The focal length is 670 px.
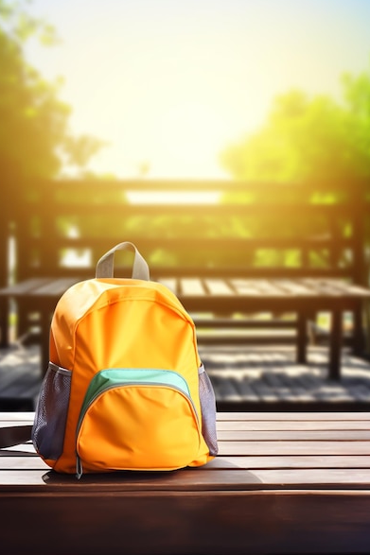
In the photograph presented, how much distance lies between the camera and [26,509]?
1323 millimetres

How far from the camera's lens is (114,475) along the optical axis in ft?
4.62

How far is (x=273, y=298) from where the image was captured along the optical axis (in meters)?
3.81

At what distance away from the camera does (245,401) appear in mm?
3837

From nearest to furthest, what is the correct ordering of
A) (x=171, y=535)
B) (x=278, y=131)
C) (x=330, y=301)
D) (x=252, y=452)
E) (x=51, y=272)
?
1. (x=171, y=535)
2. (x=252, y=452)
3. (x=330, y=301)
4. (x=51, y=272)
5. (x=278, y=131)

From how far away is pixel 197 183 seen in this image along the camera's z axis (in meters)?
5.15

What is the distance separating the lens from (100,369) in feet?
4.61

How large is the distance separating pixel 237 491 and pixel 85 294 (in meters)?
0.54

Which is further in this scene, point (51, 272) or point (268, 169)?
point (268, 169)

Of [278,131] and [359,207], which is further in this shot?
[278,131]

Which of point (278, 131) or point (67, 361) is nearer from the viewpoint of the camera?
point (67, 361)

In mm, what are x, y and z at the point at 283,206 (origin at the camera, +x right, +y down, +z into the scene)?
(751, -542, 5139)

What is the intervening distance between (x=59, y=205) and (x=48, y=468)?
3.97m

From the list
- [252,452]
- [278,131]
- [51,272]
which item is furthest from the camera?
[278,131]

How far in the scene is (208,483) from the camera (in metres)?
1.35

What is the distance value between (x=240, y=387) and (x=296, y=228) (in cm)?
480

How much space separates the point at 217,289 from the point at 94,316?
273cm

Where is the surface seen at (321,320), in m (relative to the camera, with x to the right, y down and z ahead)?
(2.88, 0.90, 14.21)

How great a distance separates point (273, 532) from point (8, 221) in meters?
4.62

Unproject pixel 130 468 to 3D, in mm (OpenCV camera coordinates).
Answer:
(-113, 395, 1387)

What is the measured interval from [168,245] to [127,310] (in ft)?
12.4

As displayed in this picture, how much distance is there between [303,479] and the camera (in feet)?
4.48

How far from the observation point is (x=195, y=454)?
56.5 inches
